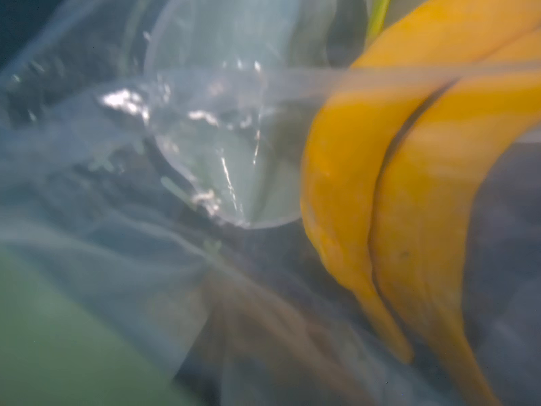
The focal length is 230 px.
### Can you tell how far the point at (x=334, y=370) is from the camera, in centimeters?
It's about 11.3 centimeters away.

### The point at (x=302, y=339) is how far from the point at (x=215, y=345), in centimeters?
They're about 2.9 centimeters apart.

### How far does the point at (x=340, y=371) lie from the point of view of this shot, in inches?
Approximately 4.4 inches.

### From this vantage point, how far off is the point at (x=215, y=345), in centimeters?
Around 7.3 centimeters.

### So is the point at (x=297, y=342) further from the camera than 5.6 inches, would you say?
No.

